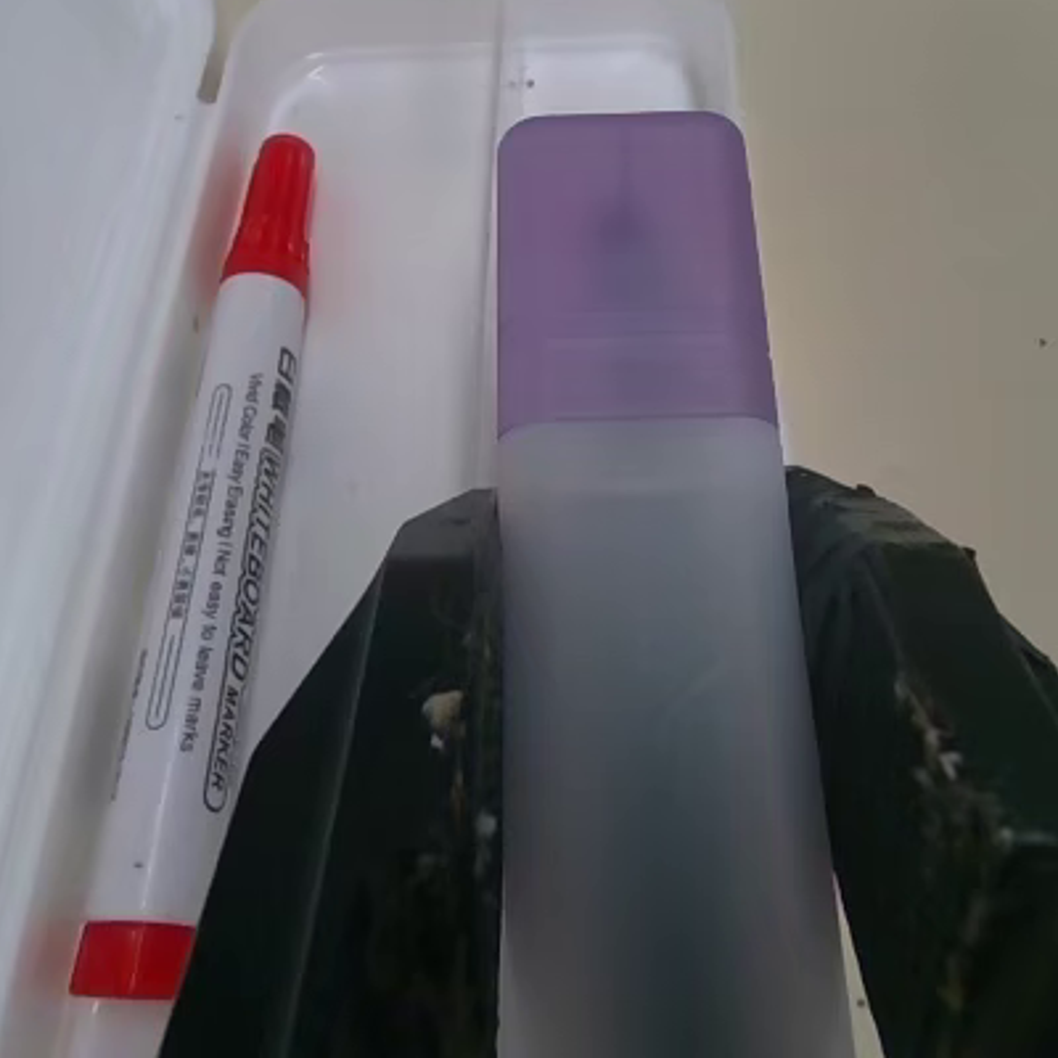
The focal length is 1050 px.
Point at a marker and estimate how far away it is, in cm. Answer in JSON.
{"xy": [181, 739], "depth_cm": 12.8}
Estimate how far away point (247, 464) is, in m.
0.15
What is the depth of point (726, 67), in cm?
19.7
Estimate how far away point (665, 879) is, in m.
0.08
